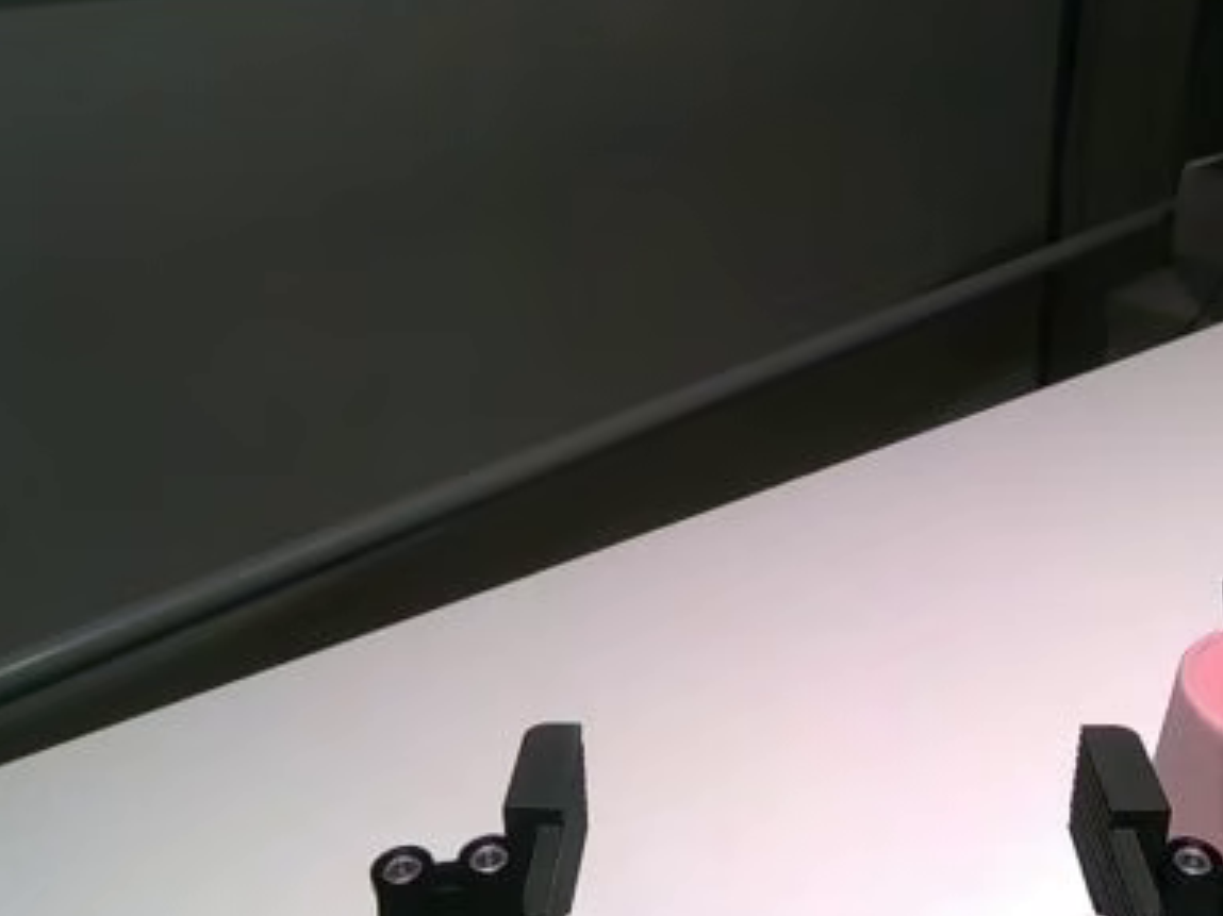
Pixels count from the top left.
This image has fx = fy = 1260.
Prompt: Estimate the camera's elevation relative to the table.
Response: 27.2 centimeters

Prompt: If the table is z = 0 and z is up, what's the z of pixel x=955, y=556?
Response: 0.0 centimeters

